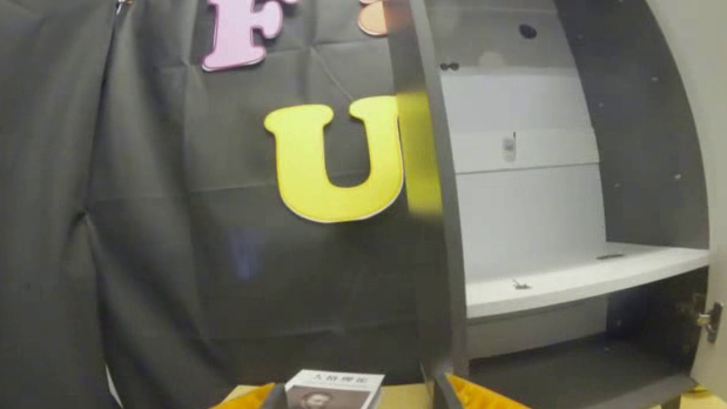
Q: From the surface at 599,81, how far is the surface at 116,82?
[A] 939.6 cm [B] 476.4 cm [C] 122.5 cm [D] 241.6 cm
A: C
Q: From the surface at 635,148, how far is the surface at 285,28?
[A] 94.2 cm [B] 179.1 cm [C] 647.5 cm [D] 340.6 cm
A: A
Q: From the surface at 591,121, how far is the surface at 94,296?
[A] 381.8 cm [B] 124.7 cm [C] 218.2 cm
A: B
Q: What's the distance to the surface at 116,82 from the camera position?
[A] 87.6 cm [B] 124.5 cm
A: A
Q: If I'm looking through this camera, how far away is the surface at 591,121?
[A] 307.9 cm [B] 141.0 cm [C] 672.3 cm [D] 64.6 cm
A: D
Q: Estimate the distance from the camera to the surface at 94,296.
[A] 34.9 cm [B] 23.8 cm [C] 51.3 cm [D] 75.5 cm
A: D
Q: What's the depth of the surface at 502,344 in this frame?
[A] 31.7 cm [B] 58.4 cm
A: B
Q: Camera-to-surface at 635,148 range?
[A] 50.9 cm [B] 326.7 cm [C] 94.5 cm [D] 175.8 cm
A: A
